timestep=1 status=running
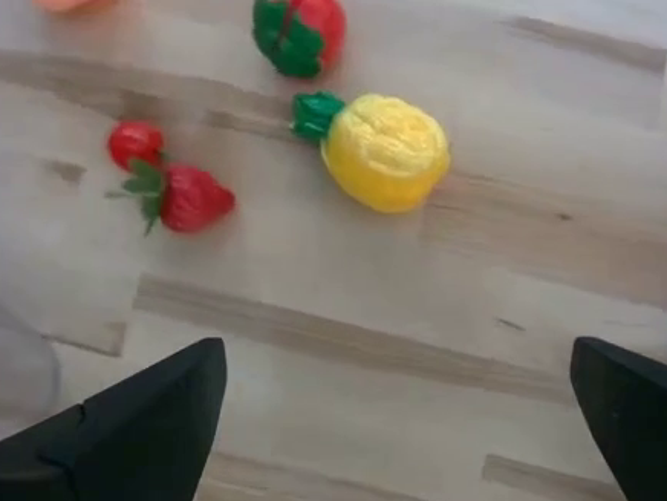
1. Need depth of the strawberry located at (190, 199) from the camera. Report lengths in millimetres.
roughly 223 millimeters
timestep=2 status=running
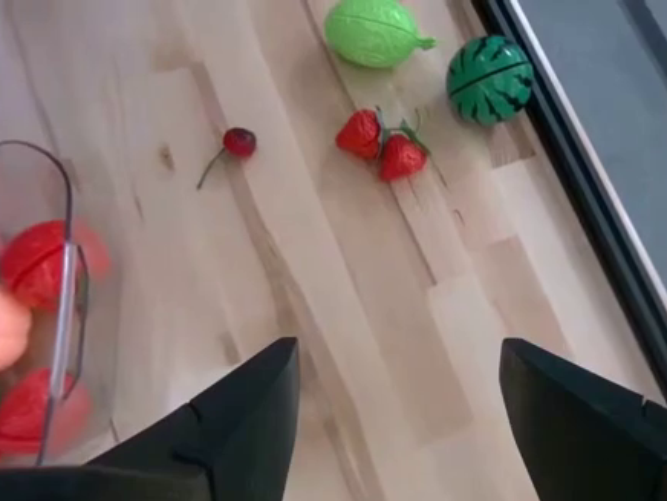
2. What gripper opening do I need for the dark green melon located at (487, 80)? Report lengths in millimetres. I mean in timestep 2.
roughly 60 millimeters
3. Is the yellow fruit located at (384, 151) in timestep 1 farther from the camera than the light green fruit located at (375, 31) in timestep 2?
no
